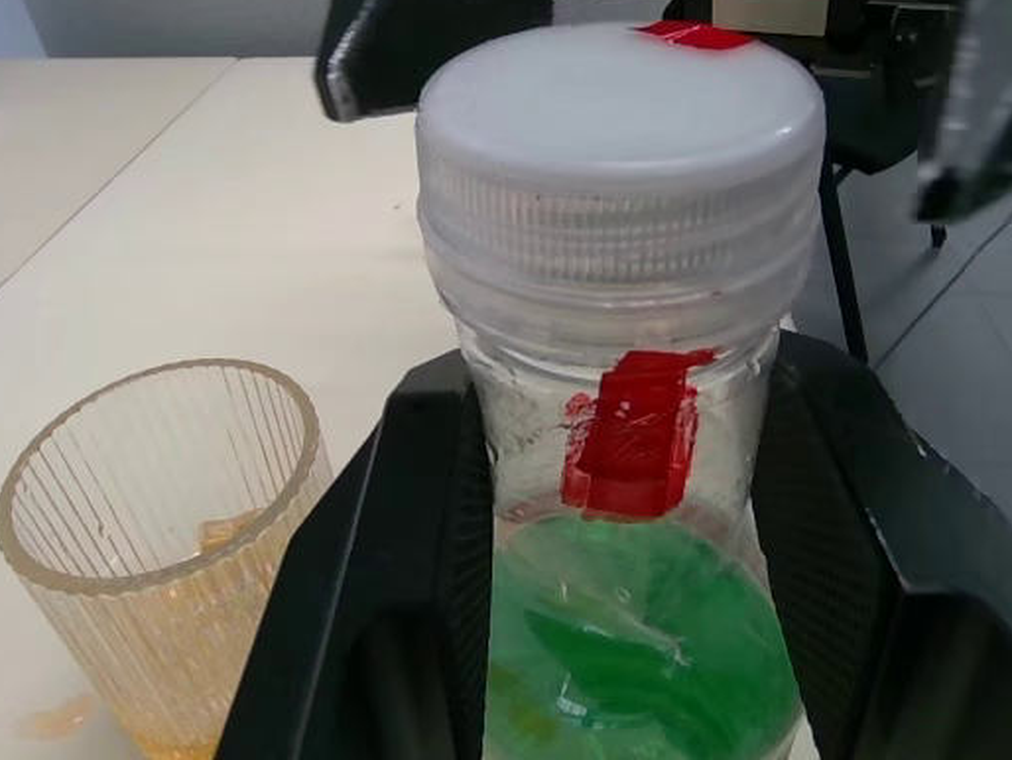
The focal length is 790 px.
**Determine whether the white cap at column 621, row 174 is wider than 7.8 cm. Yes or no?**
no

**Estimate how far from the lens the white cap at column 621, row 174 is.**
2.3 in

